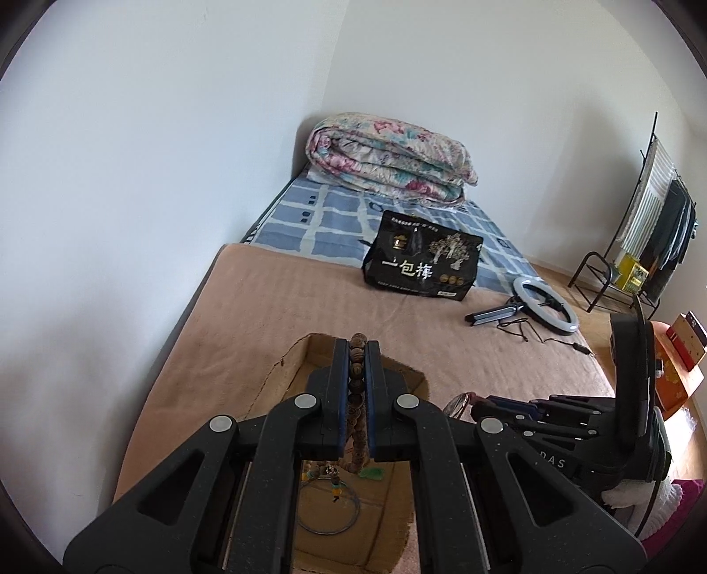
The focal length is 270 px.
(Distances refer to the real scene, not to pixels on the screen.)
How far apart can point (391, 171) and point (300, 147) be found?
39.9cm

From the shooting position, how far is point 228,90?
331 millimetres

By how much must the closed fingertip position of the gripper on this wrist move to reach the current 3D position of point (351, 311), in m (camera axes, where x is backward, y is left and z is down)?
(-0.345, 0.005, 0.023)

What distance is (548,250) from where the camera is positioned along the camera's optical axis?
5.844 ft

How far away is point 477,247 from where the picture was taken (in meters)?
0.541

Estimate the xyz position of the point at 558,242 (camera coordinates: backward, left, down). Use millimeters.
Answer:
(-1736, -1648, -288)

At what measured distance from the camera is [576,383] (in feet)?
1.389

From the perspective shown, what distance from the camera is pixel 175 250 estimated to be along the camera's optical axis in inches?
13.01

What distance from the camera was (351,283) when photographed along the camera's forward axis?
538 millimetres

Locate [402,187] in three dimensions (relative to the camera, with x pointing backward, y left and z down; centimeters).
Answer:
(-108.8, -20.4, -37.9)

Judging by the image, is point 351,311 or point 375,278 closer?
point 351,311

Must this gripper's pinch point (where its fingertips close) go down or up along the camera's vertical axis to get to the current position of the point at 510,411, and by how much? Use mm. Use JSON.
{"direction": "down", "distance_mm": 72}

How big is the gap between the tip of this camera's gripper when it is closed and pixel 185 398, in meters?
0.272

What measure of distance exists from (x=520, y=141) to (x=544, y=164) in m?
0.259

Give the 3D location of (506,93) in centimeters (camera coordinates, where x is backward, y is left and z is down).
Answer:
(-117.0, -91.8, -111.6)

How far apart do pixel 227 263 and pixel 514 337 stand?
61.4 cm

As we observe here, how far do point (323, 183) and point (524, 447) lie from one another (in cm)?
111.7

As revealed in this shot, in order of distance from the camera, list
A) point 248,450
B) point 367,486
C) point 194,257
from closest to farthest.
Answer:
point 248,450 < point 367,486 < point 194,257

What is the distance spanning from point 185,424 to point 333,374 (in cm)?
27.5

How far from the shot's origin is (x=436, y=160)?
3.271ft

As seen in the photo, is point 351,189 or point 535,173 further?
point 535,173

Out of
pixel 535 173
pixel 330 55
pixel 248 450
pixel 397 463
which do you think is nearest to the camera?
pixel 248 450

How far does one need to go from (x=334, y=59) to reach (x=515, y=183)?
1.352 metres

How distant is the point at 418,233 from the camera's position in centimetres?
51.4

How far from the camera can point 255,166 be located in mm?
592

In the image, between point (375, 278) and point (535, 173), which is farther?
point (535, 173)

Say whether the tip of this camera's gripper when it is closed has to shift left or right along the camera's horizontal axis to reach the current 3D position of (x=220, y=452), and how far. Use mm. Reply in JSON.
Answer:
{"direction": "left", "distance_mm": 34}
